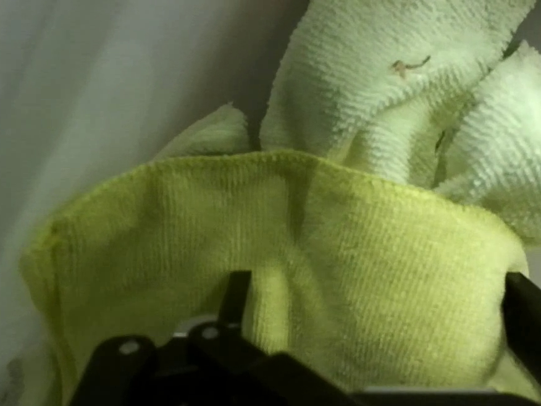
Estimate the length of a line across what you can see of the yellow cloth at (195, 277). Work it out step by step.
Real size ≈ 15.1 cm
Edges: (27, 280), (506, 273)
Apparent size = √((506 − 27)² + (280 − 273)²) = 479 px
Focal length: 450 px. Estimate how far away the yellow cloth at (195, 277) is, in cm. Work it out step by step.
Distance = focal length × real size ÷ apparent size = 450 × 15.1 ÷ 479 = 14.2 cm
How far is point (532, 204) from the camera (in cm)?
12.8
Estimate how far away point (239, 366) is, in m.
0.098
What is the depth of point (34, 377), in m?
0.178
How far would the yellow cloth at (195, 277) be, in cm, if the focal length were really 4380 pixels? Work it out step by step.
Distance = focal length × real size ÷ apparent size = 4380 × 15.1 ÷ 479 = 138.1 cm
